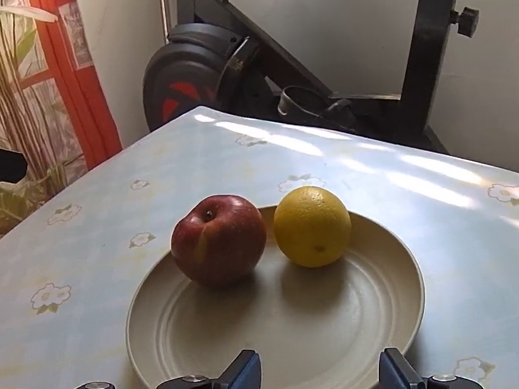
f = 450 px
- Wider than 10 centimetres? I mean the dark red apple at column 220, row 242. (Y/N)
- N
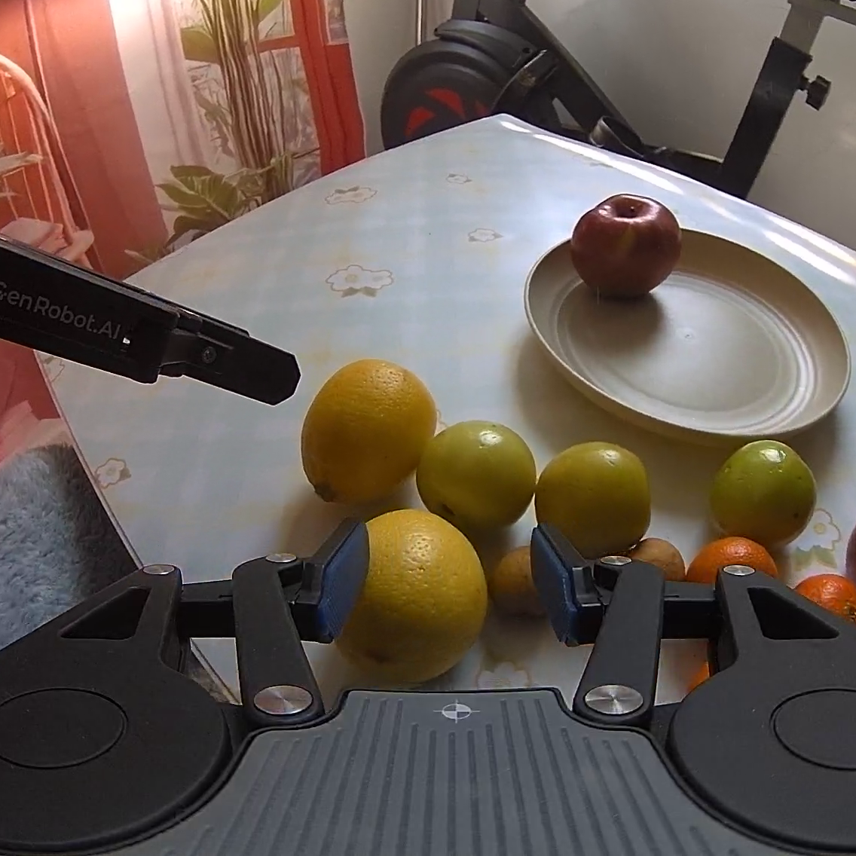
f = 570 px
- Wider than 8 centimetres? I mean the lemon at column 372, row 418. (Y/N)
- N
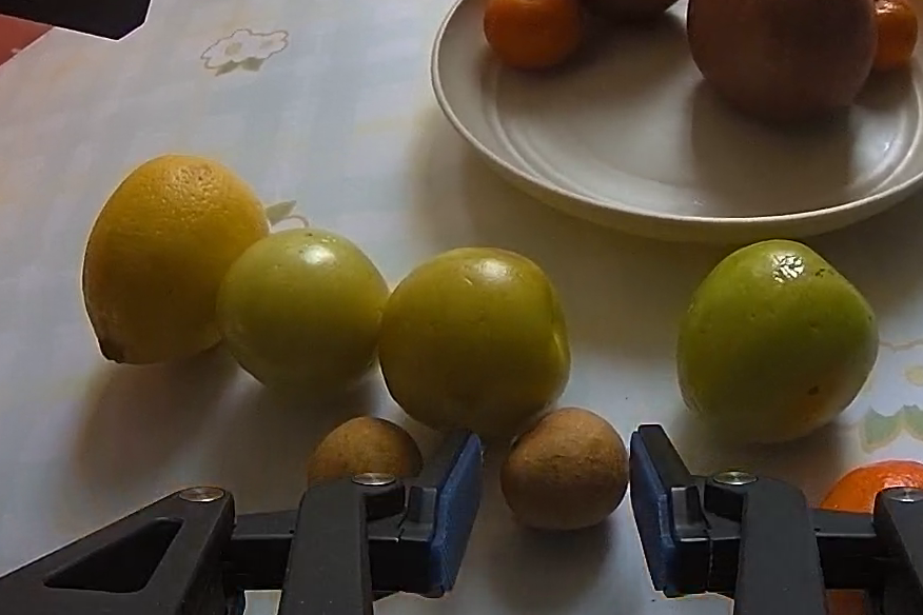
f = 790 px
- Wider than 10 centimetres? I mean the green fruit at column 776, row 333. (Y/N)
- N
